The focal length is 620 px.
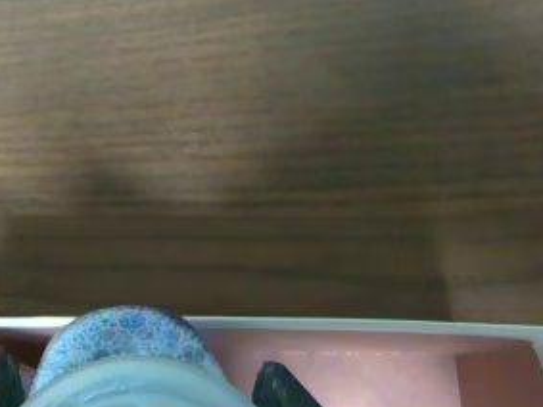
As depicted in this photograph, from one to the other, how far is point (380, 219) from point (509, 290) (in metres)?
0.048

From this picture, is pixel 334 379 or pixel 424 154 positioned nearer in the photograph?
pixel 334 379

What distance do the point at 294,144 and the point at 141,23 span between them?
0.090 meters

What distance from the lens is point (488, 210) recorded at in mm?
244

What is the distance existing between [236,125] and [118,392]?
0.190 metres

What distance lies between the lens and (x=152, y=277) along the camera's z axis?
0.787ft

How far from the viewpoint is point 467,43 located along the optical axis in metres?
0.264

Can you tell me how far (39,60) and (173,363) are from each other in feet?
0.750

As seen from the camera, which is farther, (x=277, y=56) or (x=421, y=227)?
(x=277, y=56)

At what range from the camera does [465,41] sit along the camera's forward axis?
0.264 m

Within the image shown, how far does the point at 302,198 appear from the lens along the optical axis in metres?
0.248

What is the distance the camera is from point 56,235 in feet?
0.806

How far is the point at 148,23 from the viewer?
272 mm

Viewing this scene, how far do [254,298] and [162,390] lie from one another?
162mm

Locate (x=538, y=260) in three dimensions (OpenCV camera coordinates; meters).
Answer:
(0.090, 0.019, 0.239)

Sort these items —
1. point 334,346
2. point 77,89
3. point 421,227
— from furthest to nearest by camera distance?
point 77,89
point 421,227
point 334,346

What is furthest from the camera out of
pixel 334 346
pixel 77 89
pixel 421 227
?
pixel 77 89

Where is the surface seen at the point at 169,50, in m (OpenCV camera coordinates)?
(-0.044, -0.067, 0.268)

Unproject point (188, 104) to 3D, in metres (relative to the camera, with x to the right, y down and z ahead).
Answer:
(-0.035, -0.042, 0.261)

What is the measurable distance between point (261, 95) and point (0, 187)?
11.8cm

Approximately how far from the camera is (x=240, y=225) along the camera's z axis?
24.5 cm

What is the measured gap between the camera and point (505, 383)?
17.8cm
